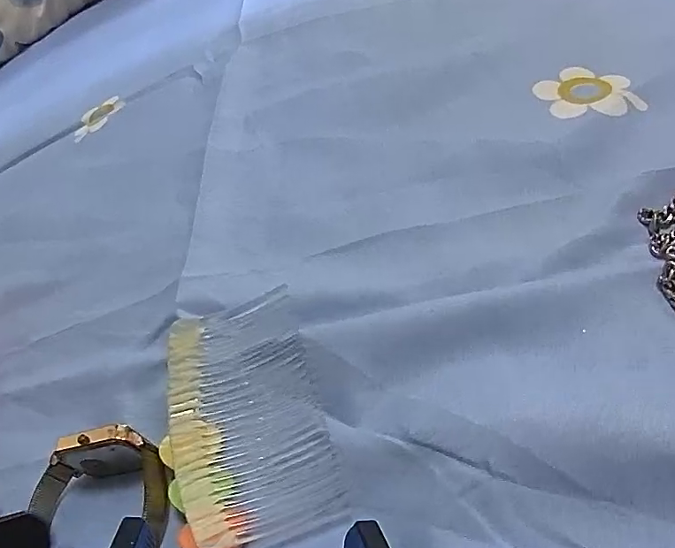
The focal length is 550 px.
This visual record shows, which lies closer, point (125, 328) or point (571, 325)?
point (571, 325)

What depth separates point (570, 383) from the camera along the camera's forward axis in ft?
0.466

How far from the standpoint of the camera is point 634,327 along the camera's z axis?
14.8 cm

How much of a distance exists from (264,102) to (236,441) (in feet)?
0.645

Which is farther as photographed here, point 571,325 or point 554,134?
point 554,134

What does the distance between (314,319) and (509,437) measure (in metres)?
0.077

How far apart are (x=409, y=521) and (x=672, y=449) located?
2.90 inches

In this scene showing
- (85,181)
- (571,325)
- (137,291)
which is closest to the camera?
(571,325)

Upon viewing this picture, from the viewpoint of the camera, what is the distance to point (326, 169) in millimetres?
236

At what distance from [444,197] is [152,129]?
0.677 feet

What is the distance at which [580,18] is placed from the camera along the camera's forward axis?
26.1cm

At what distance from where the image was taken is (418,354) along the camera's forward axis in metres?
0.163

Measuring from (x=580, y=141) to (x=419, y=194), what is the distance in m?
0.072

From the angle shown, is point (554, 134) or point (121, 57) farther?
point (121, 57)

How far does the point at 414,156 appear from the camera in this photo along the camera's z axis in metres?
0.223

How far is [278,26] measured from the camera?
35.9 cm

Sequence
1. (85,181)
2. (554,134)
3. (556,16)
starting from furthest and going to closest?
(85,181) → (556,16) → (554,134)

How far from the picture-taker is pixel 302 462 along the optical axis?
151mm

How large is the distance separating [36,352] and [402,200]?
18.0 centimetres

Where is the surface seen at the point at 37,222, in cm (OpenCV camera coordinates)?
(-18.9, -4.1, 31.3)

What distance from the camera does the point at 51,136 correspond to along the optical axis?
1.314 ft

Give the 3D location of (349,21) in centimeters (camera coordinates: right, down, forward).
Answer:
(1.3, -16.5, 32.9)

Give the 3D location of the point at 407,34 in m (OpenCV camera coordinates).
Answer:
(0.045, -0.140, 0.295)
